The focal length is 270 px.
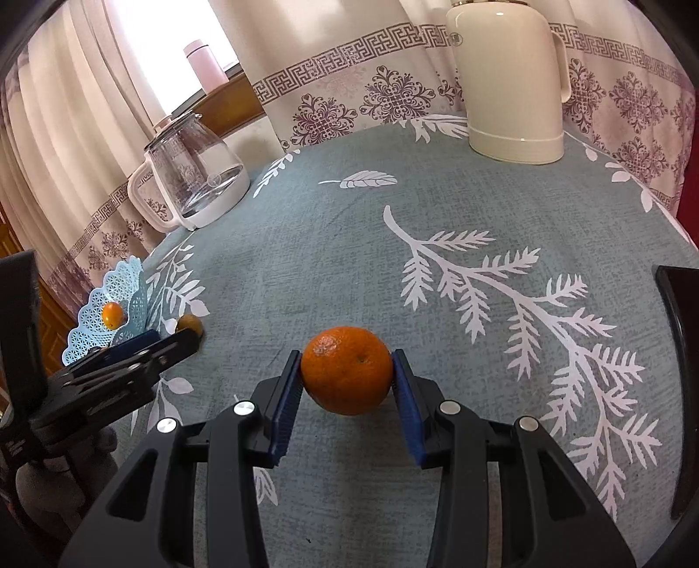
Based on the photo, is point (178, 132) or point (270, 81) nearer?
point (178, 132)

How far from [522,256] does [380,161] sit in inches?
8.57

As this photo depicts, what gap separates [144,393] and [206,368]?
0.273 ft

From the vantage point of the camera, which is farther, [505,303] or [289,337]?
[289,337]

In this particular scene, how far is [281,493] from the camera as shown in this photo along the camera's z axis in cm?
10.7

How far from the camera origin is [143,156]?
47.4 cm

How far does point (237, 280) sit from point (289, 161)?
28.4 cm

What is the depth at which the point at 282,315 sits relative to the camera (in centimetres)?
19.2

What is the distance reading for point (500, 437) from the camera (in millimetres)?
65

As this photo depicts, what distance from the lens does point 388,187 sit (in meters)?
0.251

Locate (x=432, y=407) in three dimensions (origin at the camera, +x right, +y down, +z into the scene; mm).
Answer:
(28, 39, 79)

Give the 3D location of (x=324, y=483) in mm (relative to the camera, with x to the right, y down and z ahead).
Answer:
(-11, 95, 105)

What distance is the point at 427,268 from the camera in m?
0.169

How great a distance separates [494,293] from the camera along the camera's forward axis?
139mm

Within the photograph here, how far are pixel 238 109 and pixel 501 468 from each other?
26.78 inches

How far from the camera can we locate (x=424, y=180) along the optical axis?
0.240 meters
